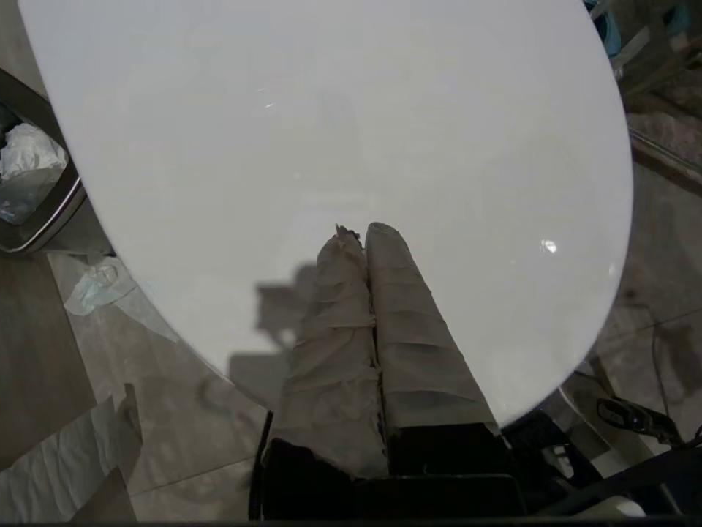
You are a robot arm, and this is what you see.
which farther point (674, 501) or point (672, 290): point (672, 290)
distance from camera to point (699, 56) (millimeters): 615
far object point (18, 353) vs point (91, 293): point (91, 293)
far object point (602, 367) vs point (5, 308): point (602, 367)
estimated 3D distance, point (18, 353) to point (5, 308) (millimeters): 68
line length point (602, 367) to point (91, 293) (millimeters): 919
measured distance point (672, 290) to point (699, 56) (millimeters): 442
